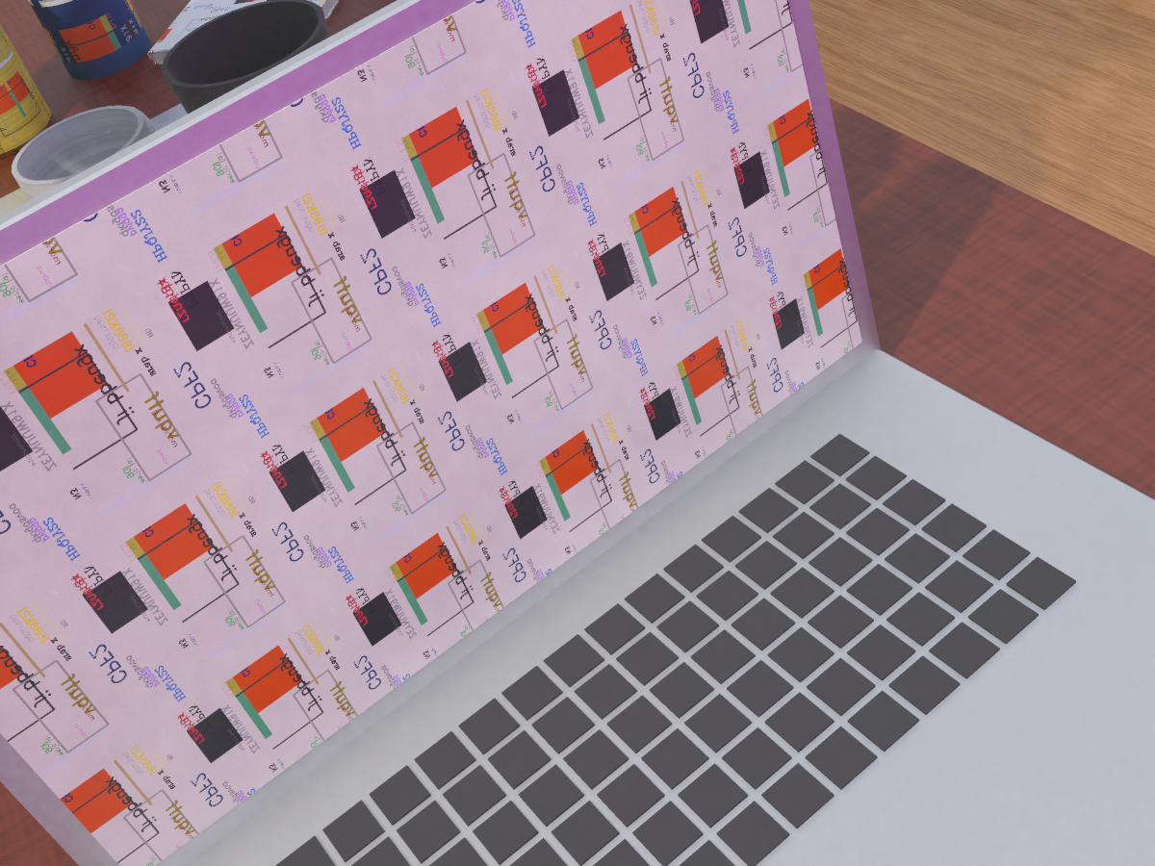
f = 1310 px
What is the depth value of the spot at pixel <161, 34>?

about 1011 millimetres

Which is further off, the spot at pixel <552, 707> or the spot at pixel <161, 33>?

the spot at pixel <161, 33>

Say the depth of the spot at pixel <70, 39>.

about 957 millimetres

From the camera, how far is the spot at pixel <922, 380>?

about 529 millimetres

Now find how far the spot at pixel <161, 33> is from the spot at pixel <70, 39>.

about 77 millimetres

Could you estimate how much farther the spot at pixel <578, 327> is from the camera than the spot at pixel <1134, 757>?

about 62 millimetres

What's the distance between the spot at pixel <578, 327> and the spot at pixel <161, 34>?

about 697 millimetres

